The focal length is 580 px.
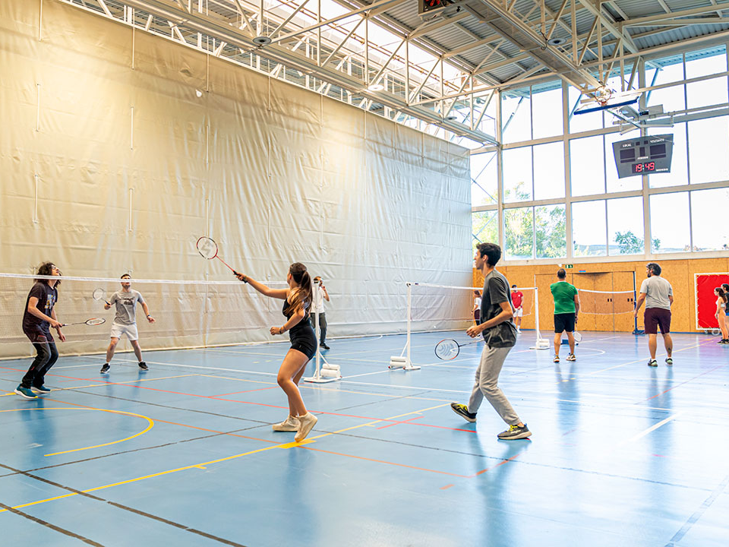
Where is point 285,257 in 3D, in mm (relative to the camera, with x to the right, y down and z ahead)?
(-2818, -586, 20617)

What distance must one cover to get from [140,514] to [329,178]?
19.6m

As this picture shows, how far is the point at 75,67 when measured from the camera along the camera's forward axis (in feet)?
49.2

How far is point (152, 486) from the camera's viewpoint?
4.40 m

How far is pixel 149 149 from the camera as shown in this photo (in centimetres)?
1654

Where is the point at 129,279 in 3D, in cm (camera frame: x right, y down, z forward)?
(-479, 13, 1159)

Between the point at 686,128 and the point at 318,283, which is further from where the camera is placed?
the point at 686,128

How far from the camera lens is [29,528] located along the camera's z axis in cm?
352

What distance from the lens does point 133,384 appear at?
9.89 m

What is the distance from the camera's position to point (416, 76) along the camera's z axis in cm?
2740

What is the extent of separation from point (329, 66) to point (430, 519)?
67.3 ft

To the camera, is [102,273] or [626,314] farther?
[626,314]

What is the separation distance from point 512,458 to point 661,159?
839 inches

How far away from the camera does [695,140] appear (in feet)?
85.7

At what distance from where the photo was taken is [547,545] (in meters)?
3.45

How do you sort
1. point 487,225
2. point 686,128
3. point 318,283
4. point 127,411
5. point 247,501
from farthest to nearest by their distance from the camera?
1. point 487,225
2. point 686,128
3. point 318,283
4. point 127,411
5. point 247,501

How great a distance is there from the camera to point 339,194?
23.1 metres

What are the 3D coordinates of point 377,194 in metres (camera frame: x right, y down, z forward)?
(0.51, -3.41, 25.05)

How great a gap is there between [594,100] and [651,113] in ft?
13.9

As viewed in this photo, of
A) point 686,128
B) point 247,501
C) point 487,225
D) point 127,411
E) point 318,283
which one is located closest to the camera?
point 247,501

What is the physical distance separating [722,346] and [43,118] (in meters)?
21.0

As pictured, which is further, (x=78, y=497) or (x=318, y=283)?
(x=318, y=283)

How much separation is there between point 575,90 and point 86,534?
3041cm
